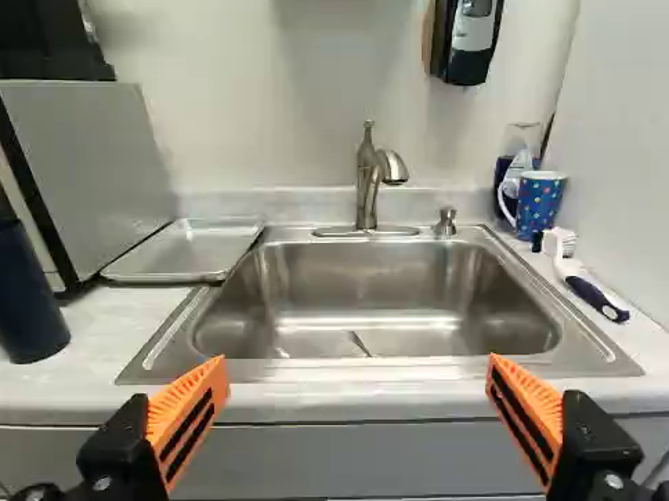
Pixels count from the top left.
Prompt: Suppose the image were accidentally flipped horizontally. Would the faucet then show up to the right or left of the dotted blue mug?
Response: right

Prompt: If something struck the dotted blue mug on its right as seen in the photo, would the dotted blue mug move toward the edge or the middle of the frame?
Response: the middle

